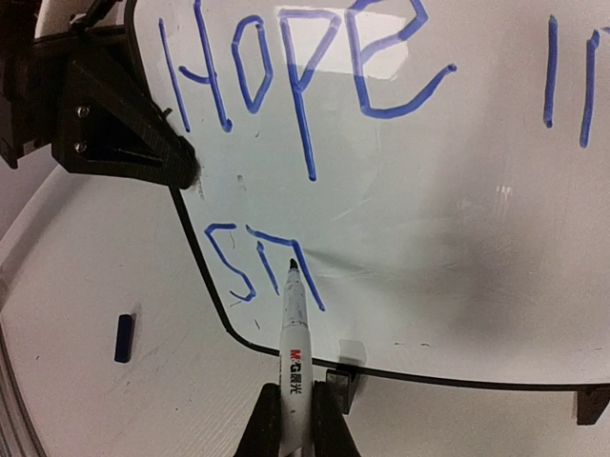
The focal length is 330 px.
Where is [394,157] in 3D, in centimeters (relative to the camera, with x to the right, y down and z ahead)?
(3.2, -2.4, 10.4)

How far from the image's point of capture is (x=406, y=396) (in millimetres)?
177

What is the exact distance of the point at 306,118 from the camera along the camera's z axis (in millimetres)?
109

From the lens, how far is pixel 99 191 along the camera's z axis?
15.00 inches

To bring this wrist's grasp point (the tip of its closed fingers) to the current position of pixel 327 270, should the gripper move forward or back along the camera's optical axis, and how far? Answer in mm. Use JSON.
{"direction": "forward", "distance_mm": 48}

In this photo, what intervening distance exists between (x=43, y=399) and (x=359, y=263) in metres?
0.35

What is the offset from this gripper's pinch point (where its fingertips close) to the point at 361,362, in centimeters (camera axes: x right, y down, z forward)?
(3.2, 2.0, 7.2)

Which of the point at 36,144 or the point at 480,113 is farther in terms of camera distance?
the point at 36,144

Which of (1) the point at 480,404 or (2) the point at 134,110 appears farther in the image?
(1) the point at 480,404

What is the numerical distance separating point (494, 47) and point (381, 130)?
4.6 centimetres

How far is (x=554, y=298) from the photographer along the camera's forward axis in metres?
0.10

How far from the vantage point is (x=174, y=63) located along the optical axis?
0.12m

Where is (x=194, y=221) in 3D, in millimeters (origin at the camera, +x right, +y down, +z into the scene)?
(-51, -5, 159)

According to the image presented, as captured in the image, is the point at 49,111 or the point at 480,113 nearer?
the point at 480,113

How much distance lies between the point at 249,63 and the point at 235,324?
0.480 feet

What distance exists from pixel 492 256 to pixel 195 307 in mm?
216

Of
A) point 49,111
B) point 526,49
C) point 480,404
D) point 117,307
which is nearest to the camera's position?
point 526,49

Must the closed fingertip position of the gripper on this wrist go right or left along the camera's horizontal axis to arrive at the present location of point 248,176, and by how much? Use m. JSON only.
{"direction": "left", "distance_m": 0.022}

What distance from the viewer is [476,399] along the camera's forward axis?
6.39 inches

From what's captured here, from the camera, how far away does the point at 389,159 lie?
0.10m

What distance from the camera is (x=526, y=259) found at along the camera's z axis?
0.10 metres

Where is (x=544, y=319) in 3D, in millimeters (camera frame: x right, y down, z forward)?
(106, 38, 110)

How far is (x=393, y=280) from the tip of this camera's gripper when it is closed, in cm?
6.1

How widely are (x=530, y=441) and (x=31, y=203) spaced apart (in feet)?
2.33

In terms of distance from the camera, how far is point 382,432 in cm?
16.9

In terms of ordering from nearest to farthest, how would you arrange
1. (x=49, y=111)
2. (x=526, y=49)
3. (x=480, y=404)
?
1. (x=526, y=49)
2. (x=49, y=111)
3. (x=480, y=404)

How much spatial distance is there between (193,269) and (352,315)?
0.546 ft
